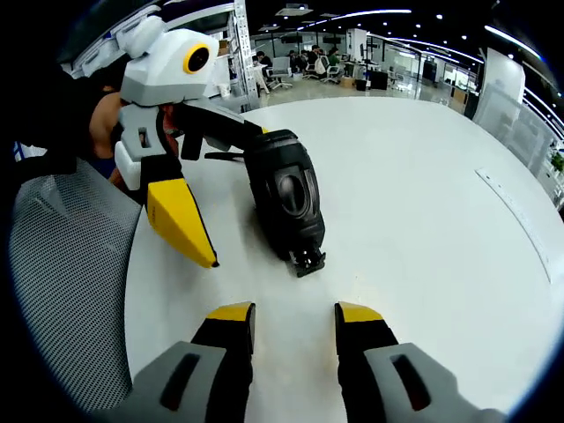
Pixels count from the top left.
<question>Measure the surface at 306,305 to the surface at 379,232, straight line.</question>
<answer>About 3.8 inches.</answer>
<question>From the camera's point of view, is the surface at 178,297 or the surface at 335,112 farther away?</question>
<answer>The surface at 335,112.</answer>
<question>What's the 3D distance the surface at 282,187 to the surface at 335,112?</question>
<answer>About 14.5 inches.</answer>
<question>closer to camera: the surface at 302,227 or the surface at 379,232?</question>
<answer>The surface at 302,227.</answer>
<question>Range to the surface at 282,187?</question>
<answer>About 4.8 inches.</answer>
<question>Of the surface at 306,305 and the surface at 278,370, which lies nearer to the camera?</question>
<answer>The surface at 278,370.</answer>
<question>What's the straight distance from the surface at 302,227 over to the surface at 278,370?</question>
<answer>About 4.2 inches.</answer>
